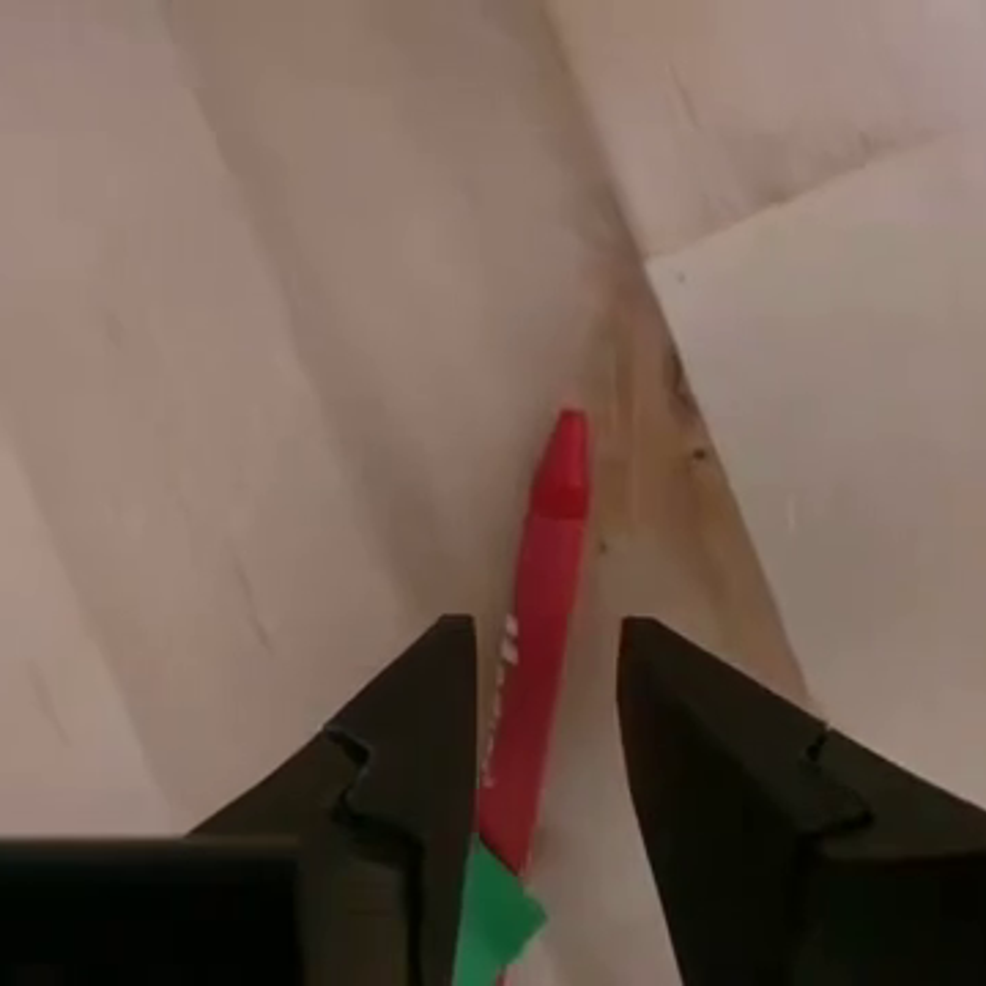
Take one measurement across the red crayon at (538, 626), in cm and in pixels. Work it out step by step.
Real span ≈ 5.9 cm
Edge pixels: (498, 854), (576, 412)
Apparent span = √((576 - 498)² + (854 - 412)²) = 449 px
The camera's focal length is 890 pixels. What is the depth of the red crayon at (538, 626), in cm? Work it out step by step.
Depth = focal length × real span / apparent span = 890 × 5.9 / 449 = 11.7 cm
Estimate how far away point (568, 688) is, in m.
0.12
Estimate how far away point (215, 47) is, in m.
0.12
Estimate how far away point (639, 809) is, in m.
0.10
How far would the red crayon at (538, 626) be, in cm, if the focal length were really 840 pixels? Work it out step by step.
Depth = focal length × real span / apparent span = 840 × 5.9 / 449 = 11.0 cm
